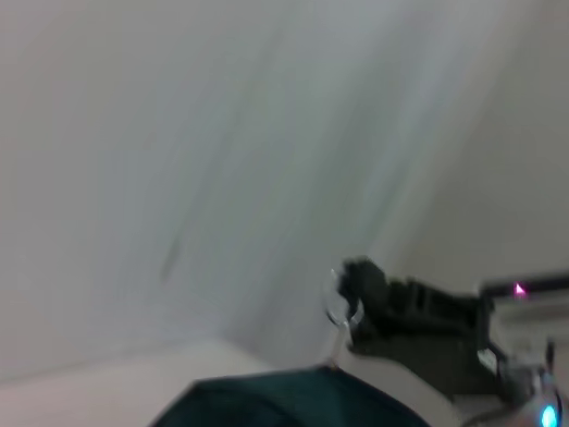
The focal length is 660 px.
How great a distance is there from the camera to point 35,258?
21.09 inches

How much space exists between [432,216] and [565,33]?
1.601 ft

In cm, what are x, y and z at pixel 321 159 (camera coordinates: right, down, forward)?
(5.2, -7.5, 92.1)

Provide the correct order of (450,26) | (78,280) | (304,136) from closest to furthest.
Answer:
(78,280) → (304,136) → (450,26)

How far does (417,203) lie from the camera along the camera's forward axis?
148.6cm

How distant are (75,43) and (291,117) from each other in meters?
0.355

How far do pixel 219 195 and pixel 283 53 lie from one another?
0.168m

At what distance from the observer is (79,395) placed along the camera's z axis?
2.014ft

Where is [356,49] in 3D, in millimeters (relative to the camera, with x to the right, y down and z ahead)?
(91, -208, 841)

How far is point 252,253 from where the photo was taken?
2.899 feet

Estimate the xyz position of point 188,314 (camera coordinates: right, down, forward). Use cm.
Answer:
(-11.7, 12.3, 81.1)

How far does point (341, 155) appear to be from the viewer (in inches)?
38.35

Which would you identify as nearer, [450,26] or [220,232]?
[220,232]

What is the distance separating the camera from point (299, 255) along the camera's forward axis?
1029 mm

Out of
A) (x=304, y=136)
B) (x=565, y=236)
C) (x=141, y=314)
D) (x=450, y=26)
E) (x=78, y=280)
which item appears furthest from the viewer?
(x=565, y=236)

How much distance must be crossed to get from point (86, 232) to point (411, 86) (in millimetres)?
676

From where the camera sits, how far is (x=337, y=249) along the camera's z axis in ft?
3.827

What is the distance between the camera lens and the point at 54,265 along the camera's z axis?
559mm

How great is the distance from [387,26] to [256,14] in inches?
12.54

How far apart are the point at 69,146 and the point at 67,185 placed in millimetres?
36

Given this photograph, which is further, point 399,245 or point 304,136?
point 399,245

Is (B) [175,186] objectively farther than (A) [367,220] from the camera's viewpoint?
No

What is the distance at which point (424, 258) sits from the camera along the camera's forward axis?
1536mm
